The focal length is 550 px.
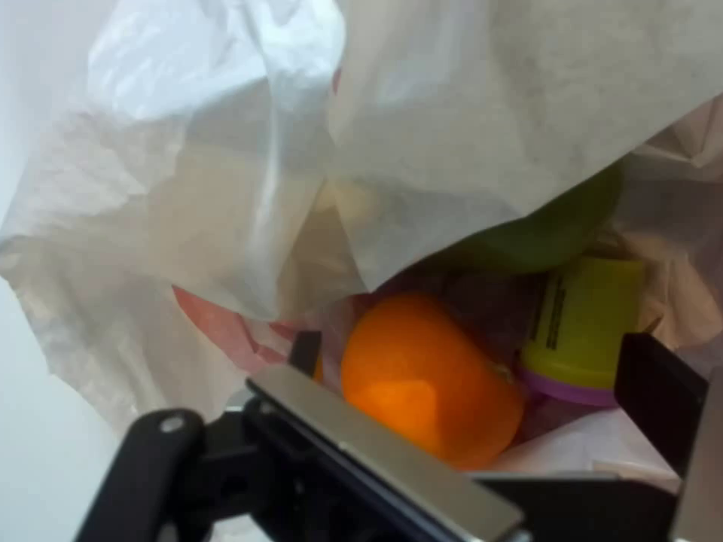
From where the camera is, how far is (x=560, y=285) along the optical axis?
0.706 ft

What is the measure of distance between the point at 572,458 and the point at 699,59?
0.162 meters

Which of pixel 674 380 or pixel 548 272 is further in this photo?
pixel 548 272

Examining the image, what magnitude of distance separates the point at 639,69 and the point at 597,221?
0.096 metres

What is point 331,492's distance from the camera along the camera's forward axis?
0.091 metres

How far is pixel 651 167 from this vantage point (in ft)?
0.630

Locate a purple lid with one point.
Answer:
[570,390]

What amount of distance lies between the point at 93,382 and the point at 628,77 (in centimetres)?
23.1

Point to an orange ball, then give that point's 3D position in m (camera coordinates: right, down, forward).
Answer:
(426, 384), at (0.023, 0.041, 0.197)

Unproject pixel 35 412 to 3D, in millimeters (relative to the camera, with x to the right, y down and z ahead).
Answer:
(-221, 96, 377)

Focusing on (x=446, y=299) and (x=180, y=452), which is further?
(x=446, y=299)

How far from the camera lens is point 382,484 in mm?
83

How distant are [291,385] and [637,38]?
0.310ft

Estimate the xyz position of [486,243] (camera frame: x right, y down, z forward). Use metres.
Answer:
(0.044, -0.010, 0.194)

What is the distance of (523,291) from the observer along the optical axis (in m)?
0.241

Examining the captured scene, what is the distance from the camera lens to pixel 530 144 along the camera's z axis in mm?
117

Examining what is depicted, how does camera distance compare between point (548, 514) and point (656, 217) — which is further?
point (656, 217)

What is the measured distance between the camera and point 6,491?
413 mm

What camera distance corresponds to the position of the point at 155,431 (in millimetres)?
102
